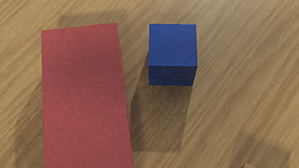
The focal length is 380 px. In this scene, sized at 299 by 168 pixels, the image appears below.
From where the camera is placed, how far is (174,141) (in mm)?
260

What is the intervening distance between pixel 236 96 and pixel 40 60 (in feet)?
0.489

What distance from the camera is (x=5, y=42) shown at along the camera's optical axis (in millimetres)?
293

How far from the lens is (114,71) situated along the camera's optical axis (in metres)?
0.242

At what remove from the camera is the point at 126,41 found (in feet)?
0.961

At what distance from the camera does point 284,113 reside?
0.268 m

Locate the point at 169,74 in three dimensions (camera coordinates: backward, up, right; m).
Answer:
(-0.259, 0.007, 0.014)

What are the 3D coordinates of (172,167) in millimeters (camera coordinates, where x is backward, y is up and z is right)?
(-253, -57, 15)

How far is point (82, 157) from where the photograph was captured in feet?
0.721

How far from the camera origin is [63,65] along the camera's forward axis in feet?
0.800

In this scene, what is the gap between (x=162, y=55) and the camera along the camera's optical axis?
0.824 feet

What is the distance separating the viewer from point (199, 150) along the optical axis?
25.8 centimetres

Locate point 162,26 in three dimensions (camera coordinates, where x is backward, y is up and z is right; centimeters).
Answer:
(-26.0, 3.9, 0.9)
